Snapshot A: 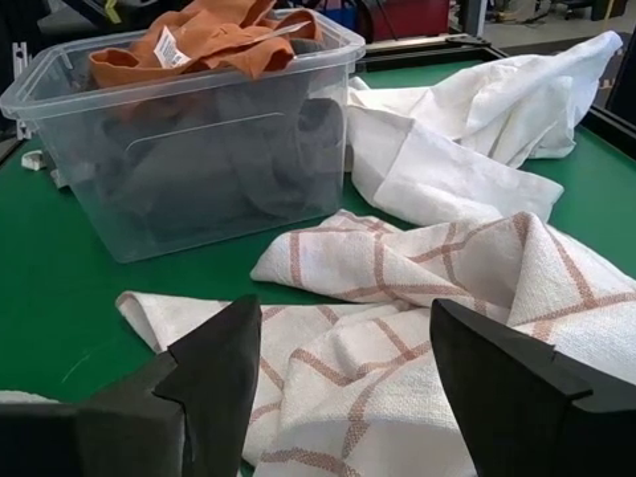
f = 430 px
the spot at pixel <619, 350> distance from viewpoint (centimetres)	17.4
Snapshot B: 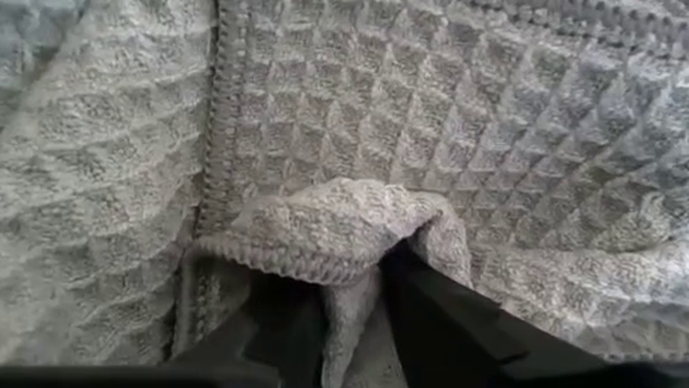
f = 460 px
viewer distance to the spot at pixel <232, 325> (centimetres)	6.8
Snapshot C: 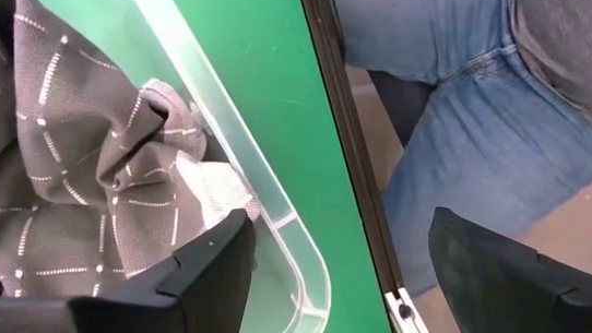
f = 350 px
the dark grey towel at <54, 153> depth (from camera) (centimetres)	15.0
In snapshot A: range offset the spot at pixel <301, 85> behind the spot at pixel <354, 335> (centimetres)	6.6
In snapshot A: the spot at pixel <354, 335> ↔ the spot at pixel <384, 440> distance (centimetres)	8.7
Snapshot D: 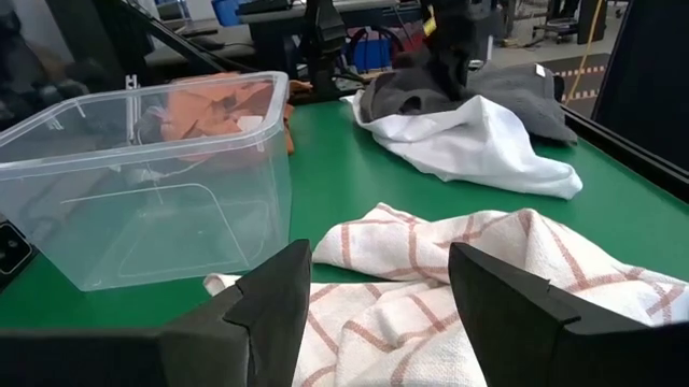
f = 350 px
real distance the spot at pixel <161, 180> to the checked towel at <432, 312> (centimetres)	22.3
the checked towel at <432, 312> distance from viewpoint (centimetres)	24.7
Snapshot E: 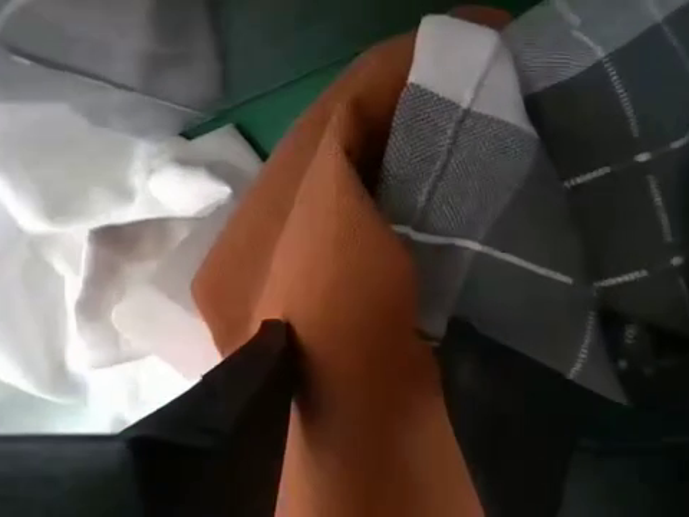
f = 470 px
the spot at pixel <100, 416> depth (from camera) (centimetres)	22.7
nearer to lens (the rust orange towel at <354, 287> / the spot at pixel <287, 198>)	rust orange towel at <354, 287>
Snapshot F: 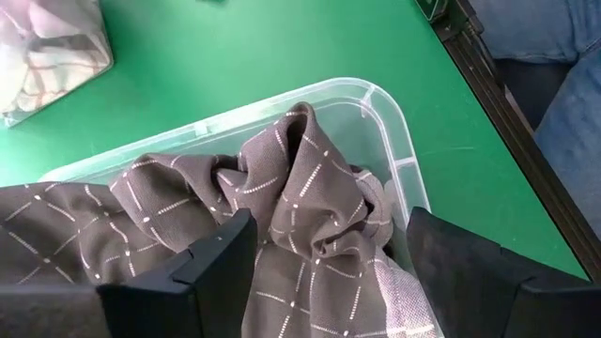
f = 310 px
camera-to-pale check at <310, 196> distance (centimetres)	15.6
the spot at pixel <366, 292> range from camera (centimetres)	17.2
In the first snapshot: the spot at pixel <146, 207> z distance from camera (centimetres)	33.4
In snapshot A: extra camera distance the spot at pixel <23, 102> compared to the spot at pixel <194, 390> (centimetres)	21.0
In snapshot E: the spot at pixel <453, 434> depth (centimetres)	10.3
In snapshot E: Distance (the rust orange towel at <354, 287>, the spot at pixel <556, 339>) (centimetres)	5.4
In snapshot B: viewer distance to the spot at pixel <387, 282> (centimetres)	10.5
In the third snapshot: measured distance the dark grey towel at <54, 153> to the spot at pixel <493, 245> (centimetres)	16.4
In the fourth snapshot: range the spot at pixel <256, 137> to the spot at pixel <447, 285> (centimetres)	19.0
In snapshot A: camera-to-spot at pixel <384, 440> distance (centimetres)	15.8
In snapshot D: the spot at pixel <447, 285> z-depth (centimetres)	28.6
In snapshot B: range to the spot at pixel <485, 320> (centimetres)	7.3
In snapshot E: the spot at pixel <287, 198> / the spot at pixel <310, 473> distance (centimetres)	6.5
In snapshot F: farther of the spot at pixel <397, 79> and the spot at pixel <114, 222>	spot at pixel <397, 79>
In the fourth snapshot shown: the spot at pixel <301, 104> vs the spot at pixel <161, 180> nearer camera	spot at pixel <161, 180>
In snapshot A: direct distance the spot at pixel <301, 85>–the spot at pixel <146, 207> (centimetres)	15.2
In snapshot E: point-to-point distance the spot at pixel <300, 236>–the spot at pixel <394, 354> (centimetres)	3.3
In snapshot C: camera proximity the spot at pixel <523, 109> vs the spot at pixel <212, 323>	spot at pixel <212, 323>
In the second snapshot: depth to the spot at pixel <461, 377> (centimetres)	7.2
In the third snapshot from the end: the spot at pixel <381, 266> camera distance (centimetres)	30.3
